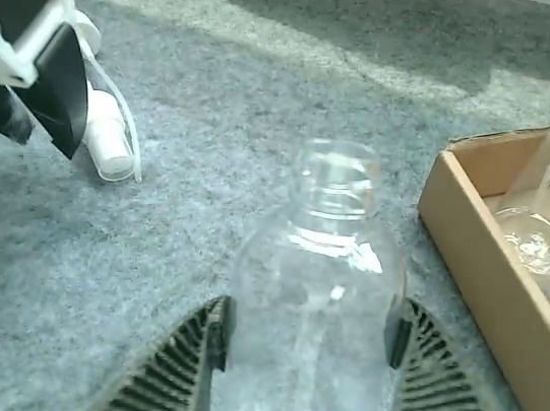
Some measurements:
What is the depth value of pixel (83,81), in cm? ~18.1 cm
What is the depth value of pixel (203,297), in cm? ~18.9 cm
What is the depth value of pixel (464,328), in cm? ~18.6 cm
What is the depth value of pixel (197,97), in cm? ~26.5 cm
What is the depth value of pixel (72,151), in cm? ~20.7 cm
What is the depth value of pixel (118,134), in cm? ~22.6 cm
